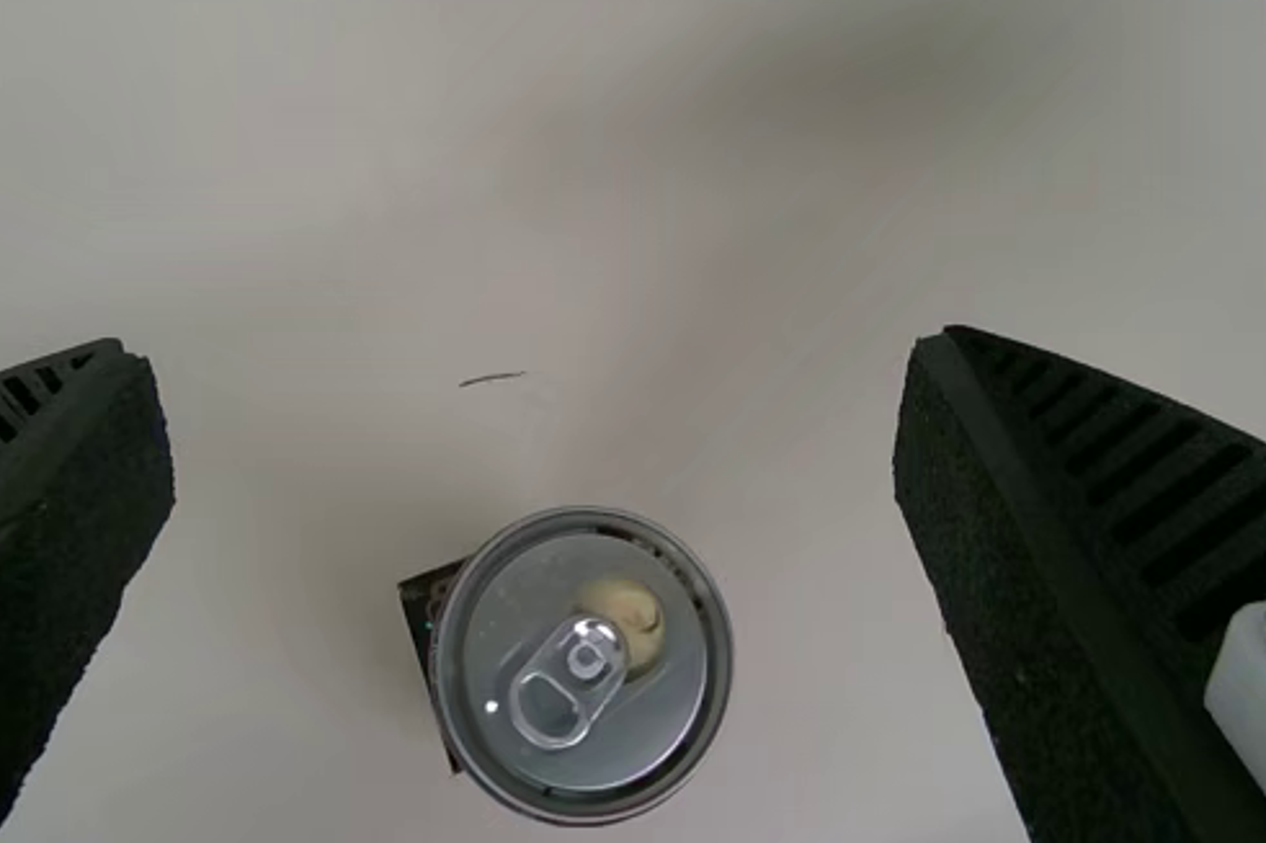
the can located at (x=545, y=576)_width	5.5 cm
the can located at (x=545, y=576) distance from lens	18.7 cm
